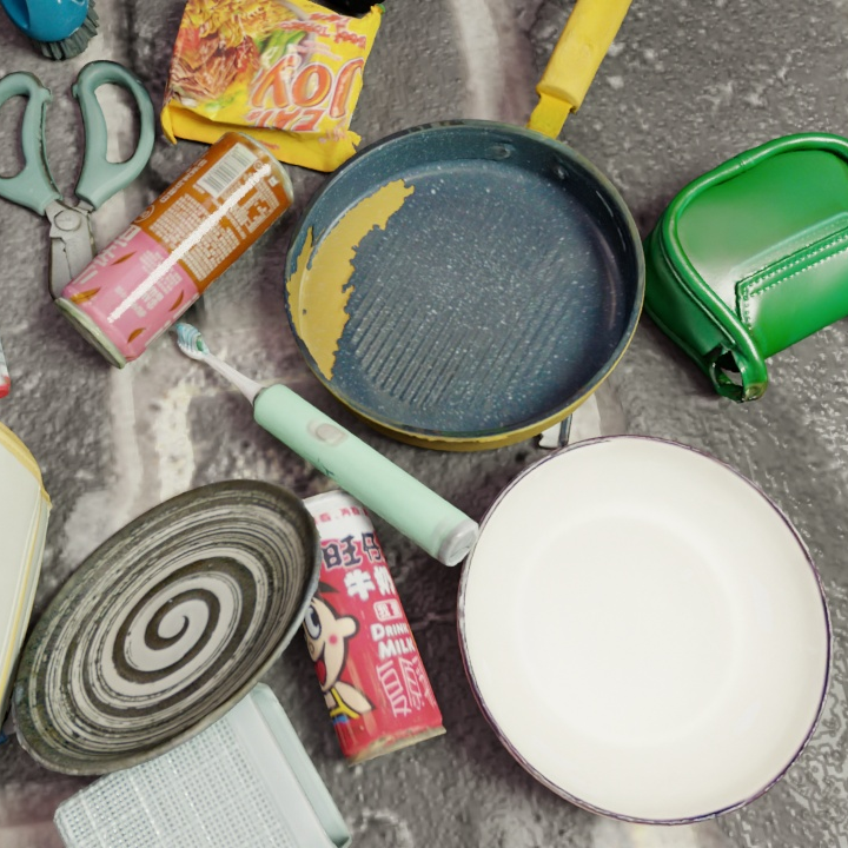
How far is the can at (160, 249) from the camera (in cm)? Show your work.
Edge pixels: (85, 338), (274, 157)
Real size parallel to the image plane ≈ 15.2 cm
Apparent size = √((274 − 85)² + (338 − 157)²) = 262 px
Focal length ≈ 1080 px
Depth = focal length × real size / apparent size = 1080 × 15.2 / 262 = 62.7 cm
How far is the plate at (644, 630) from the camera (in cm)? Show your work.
Edge pixels: (647, 436), (647, 825)
Real size parallel to the image plane ≈ 19.8 cm
Apparent size = 825 − 436 = 389 px
Depth = focal length × real size / apparent size = 1080 × 19.8 / 389 = 55.0 cm
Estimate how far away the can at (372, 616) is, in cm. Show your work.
Edge pixels: (309, 497), (396, 748)
Real size parallel to the image plane ≈ 13.8 cm
Apparent size = √((396 − 309)² + (748 − 497)²) = 266 px
Depth = focal length × real size / apparent size = 1080 × 13.8 / 266 = 56.0 cm
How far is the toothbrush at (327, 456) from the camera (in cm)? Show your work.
Edge pixels: (177, 340), (470, 551)
Real size parallel to the image plane ≈ 19.3 cm
Apparent size = √((470 − 177)² + (551 − 340)²) = 361 px
Depth = focal length × real size / apparent size = 1080 × 19.3 / 361 = 57.7 cm
